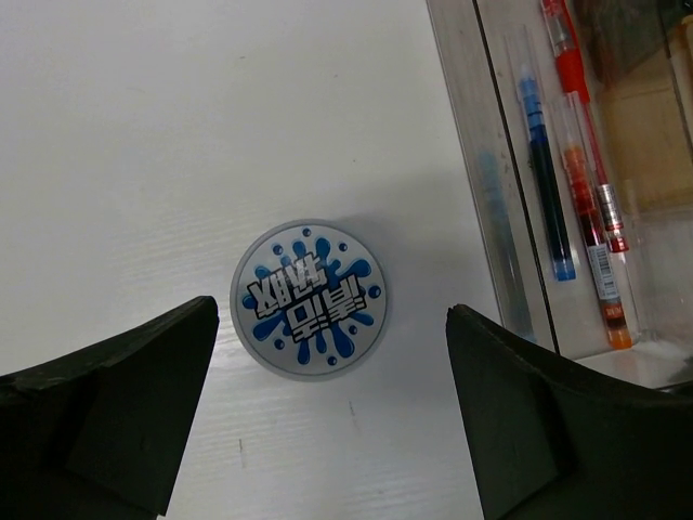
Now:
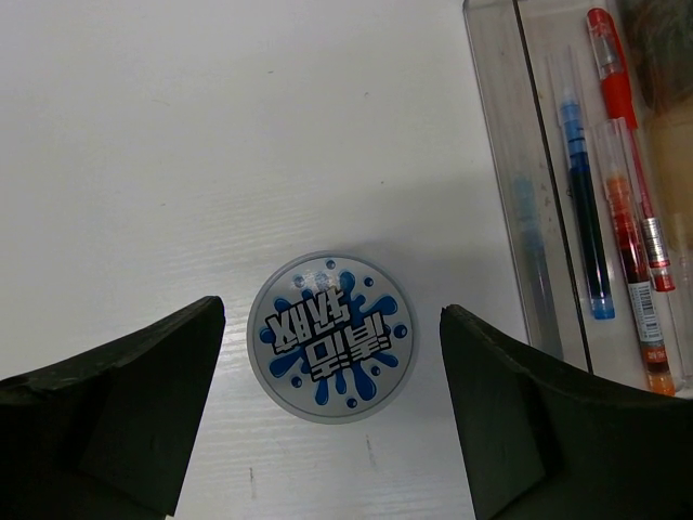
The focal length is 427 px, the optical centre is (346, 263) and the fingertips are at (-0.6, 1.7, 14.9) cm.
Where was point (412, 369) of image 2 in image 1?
[387, 326]
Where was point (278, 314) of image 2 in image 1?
[259, 281]
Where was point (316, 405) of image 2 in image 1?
[299, 365]
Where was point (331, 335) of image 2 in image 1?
[310, 298]
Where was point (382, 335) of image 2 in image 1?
[358, 296]
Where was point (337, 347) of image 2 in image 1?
[316, 309]
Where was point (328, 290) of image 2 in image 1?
[305, 257]
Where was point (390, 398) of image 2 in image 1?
[368, 354]
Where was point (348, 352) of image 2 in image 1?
[326, 314]
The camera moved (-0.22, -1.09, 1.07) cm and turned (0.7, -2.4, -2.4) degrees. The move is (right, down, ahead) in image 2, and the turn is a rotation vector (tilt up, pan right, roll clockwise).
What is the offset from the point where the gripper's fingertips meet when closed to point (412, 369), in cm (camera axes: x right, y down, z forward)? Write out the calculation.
In image 1: (387, 326)
Lens distortion: small
With the camera's turn undone = (387, 326) rotated by (-0.7, 2.4, 2.4) degrees = (402, 334)
Shift in y = 334 - 369 = -35 px
Pixels from centre = 334 - 263 = 71 px
Depth = (focal length × move down - pixels from centre × move ahead) / shift = (427 × (-1.09) - 71 × 1.07) / (-35) = (-465.43 - 75.97) / (-35) = -541.4 / (-35) = 15.5 cm
Right of the camera = (x - centre x) × depth / focal length = (412 - 346) × 15.5 / 427 = 2.4 cm
Down from the camera = (y - centre y) × depth / focal length = (369 - 263) × 15.5 / 427 = 3.8 cm
From the fingertips = (right, down, depth) - fingertips = (2.4, 3.8, 15.5) - (-0.6, 1.7, 14.9) = (3.0, 2.1, 0.6) cm
Between the fingers? no
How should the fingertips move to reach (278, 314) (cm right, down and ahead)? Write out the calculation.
In image 1: (259, 281)
Lens distortion: small
With the camera's turn undone = (259, 281) rotated by (-0.7, 2.4, 2.4) degrees = (277, 283)
Shift in y = 283 - 314 = -31 px
Pixels from centre = 283 - 263 = 20 px
Depth = (focal length × move down - pixels from centre × move ahead) / shift = (427 × (-1.09) - 20 × 1.07) / (-31) = (-465.43 - 21.4) / (-31) = -486.83 / (-31) = 15.7 cm
Right of the camera = (x - centre x) × depth / focal length = (278 - 346) × 15.7 / 427 = -2.5 cm
Down from the camera = (y - centre y) × depth / focal length = (314 - 263) × 15.7 / 427 = 1.9 cm
From the fingertips = (right, down, depth) - fingertips = (-2.5, 1.9, 15.7) - (-0.6, 1.7, 14.9) = (-1.9, 0.2, 0.8) cm
Between the fingers? yes
